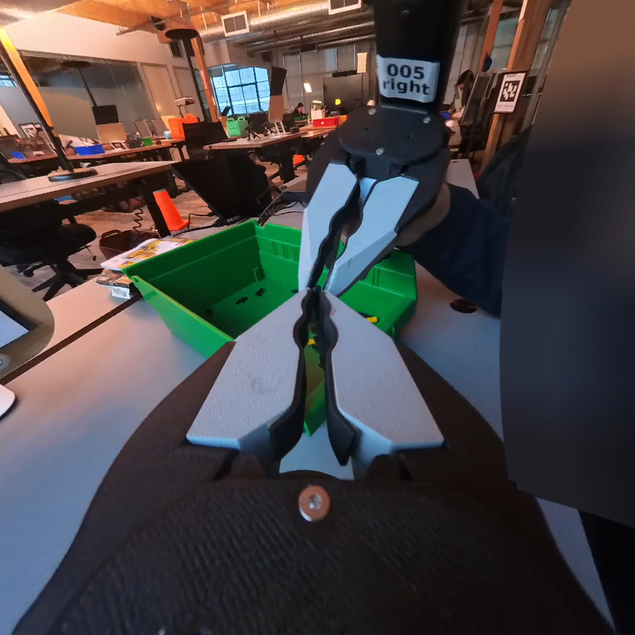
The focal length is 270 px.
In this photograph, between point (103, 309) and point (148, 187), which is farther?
point (148, 187)

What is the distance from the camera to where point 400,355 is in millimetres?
90

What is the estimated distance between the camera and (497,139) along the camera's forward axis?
2749 mm

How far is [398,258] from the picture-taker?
314mm

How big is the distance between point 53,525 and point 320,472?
0.207 meters

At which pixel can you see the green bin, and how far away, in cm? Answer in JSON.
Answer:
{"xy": [206, 275], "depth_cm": 40.7}

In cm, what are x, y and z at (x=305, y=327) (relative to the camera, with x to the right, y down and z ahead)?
(-0.5, 0.4, 10.8)

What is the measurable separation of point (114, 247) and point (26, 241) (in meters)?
0.591

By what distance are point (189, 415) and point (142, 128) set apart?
22.148 feet

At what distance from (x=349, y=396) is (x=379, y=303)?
295mm

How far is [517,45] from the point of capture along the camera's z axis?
2409 mm

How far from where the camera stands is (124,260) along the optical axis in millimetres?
484

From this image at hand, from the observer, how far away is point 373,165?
0.610 feet

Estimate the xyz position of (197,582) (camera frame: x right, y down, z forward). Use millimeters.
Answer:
(-18, 41, 41)

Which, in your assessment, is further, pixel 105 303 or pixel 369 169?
pixel 105 303

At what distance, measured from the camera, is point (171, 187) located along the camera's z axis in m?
4.575

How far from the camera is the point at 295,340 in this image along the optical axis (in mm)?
97

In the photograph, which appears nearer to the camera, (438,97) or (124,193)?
(438,97)
